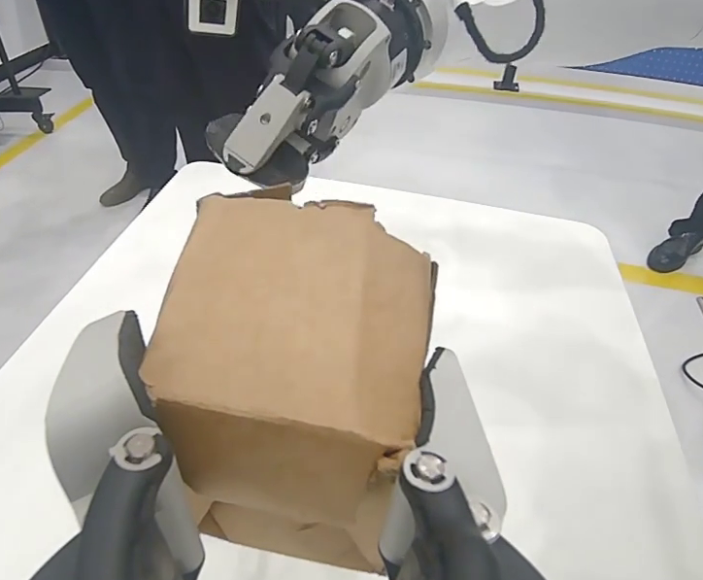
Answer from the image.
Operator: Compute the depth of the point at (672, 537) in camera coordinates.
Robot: 0.34 metres
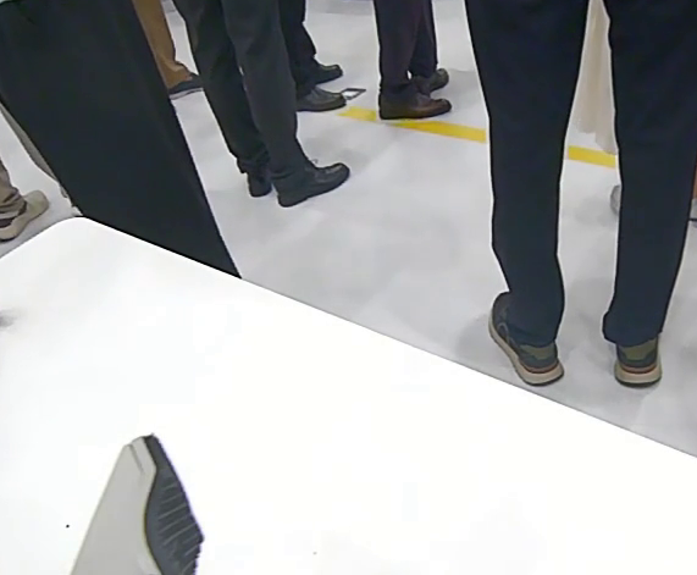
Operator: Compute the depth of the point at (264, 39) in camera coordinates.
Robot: 1.64 metres
